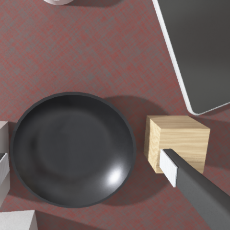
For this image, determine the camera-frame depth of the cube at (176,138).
8.5 inches
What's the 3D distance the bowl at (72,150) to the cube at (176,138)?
4.2 inches
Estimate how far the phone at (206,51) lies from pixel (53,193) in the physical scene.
8.5 inches
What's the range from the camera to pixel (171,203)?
11.4 inches
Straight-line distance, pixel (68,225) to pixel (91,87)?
6.9 inches
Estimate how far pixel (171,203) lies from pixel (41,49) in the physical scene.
9.2 inches
